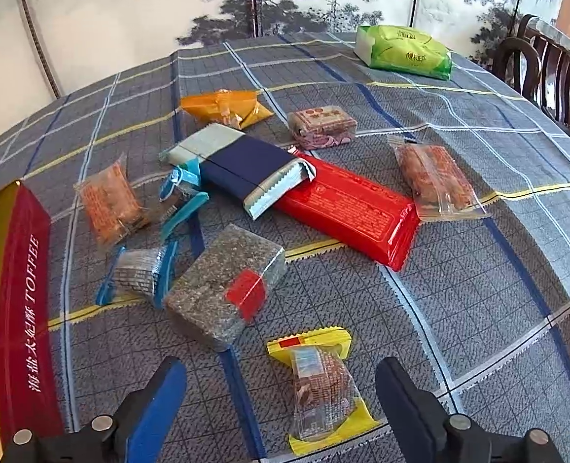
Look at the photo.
If you stretched a string from the open red toffee tin @ (x=22, y=311) straight to the yellow-edged snack packet @ (x=323, y=390), how long would it be? Roughly is fine.
Approximately 17 cm.
How much distance separates the camera from the yellow-edged snack packet @ (x=323, y=390)? Roughly is fine.
11 cm or so.
What's the distance from my viewpoint to the long red packet @ (x=348, y=212)? Roughly is fine.
It's roughly 18 cm from the lens.
I'm checking: the point at (x=285, y=124) further than 14 cm from the camera? Reply YES or NO.
YES
camera to the point at (x=321, y=315) distance pls
Roughly is fine.
The depth is 15 cm.
the camera and the open red toffee tin @ (x=22, y=311) less than 25 cm apart? Reply YES or NO.
YES
does the point at (x=141, y=382) exceed 30 cm in distance from the camera
Reply YES or NO.
NO
Can you tell me which is farther away, the point at (x=84, y=133) or the point at (x=447, y=201)?
That would be the point at (x=84, y=133).
